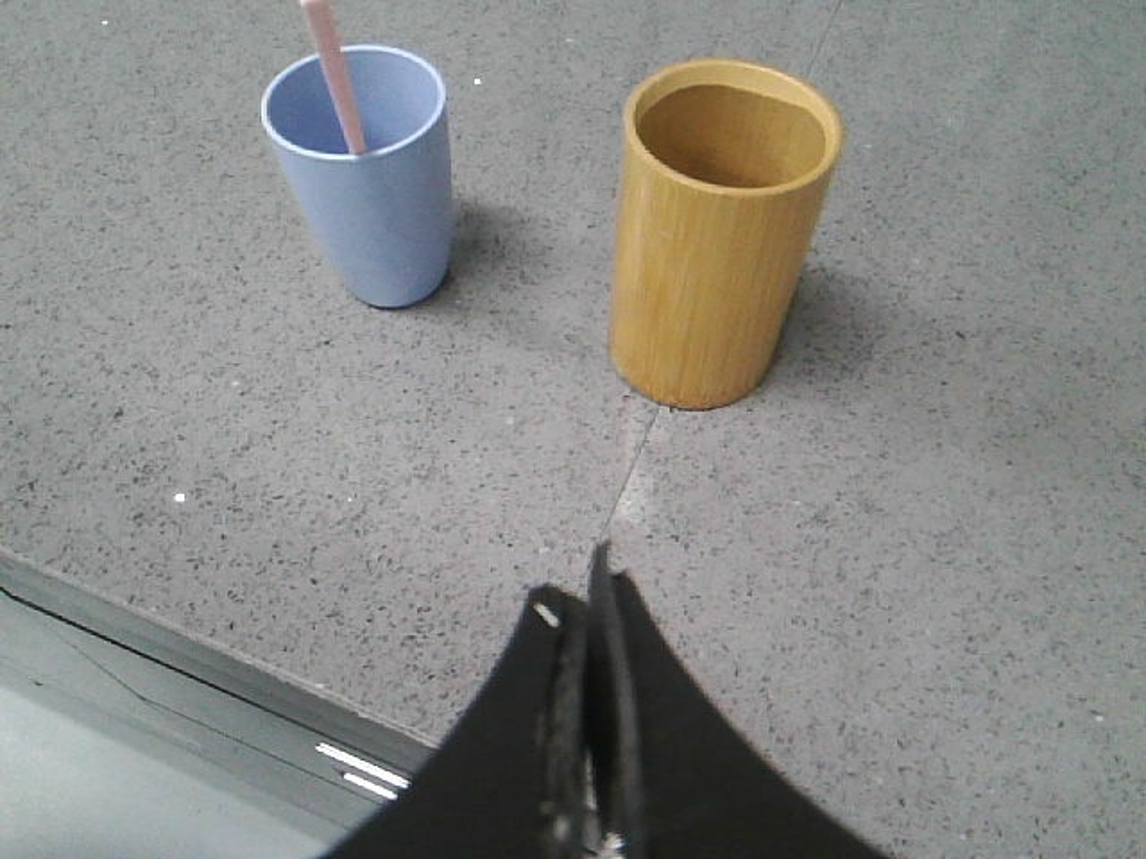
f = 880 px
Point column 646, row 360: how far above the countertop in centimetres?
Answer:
about 2.7 centimetres
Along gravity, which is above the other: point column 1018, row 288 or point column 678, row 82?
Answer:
point column 678, row 82
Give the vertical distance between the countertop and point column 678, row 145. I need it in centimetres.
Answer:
about 9.7 centimetres
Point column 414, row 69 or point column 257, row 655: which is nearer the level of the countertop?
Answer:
point column 257, row 655
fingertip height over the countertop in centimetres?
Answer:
about 22.5 centimetres
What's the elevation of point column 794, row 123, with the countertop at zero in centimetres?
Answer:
about 11.8 centimetres
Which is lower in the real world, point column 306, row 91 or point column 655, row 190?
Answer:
point column 306, row 91
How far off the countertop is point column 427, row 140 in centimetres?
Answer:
about 10.2 centimetres
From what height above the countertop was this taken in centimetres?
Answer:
about 33.8 centimetres
